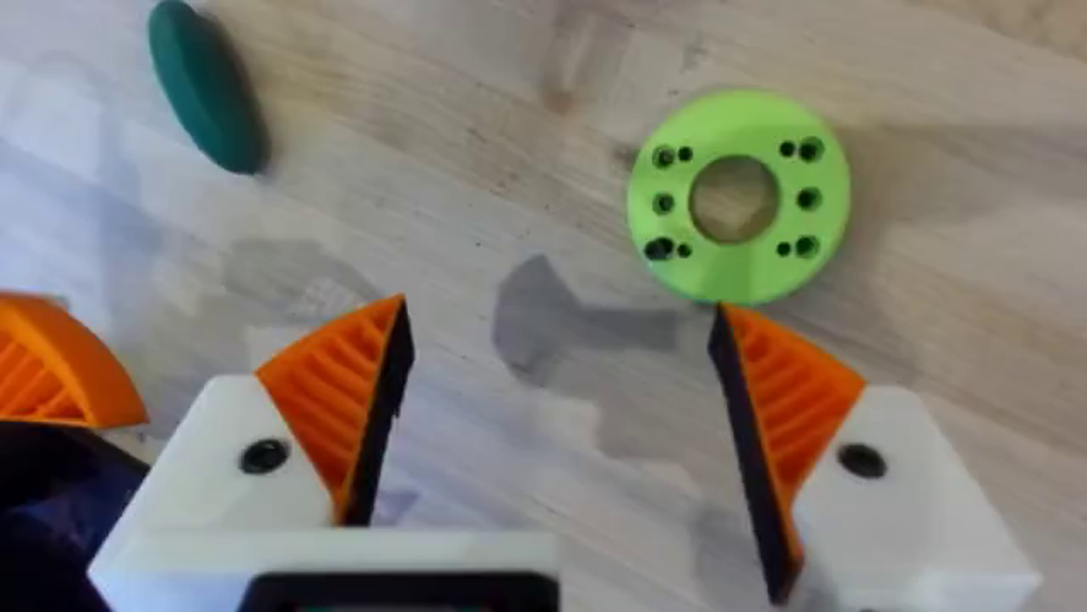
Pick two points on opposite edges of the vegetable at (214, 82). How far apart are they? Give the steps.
Real size ≈ 4.2 cm
Opposite edges: (170, 103), (244, 70)
Apparent size = √((244 - 170)² + (103 - 70)²) = 81 px
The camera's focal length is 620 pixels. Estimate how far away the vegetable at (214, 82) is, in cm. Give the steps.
Depth = focal length × real size / apparent size = 620 × 4.2 / 81 = 32.1 cm
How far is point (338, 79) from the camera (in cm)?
31.6
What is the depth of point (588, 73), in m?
0.288
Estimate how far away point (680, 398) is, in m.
0.298
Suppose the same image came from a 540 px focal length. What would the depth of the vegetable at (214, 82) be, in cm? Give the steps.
Depth = focal length × real size / apparent size = 540 × 4.2 / 81 = 28.0 cm
